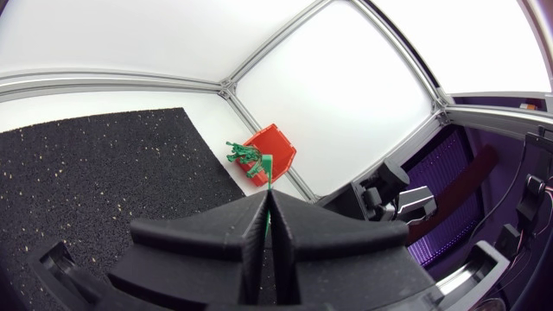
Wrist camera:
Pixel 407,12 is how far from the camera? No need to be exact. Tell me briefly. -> The depth at pixel 407,12 is 442 millimeters.
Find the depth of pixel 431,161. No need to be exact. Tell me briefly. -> Pixel 431,161 is at a depth of 2023 millimeters.
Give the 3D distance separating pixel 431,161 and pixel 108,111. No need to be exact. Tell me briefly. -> The distance separating pixel 431,161 and pixel 108,111 is roughly 3149 millimeters.
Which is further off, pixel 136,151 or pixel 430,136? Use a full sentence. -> Of the pair pixel 136,151 and pixel 430,136, the one farther out is pixel 430,136.
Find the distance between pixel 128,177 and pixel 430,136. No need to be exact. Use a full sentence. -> The direct distance between pixel 128,177 and pixel 430,136 works out to 1023 millimeters.
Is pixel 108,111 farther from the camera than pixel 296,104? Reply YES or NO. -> NO
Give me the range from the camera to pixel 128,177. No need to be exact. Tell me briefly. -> The camera sees pixel 128,177 at a depth of 277 millimeters.
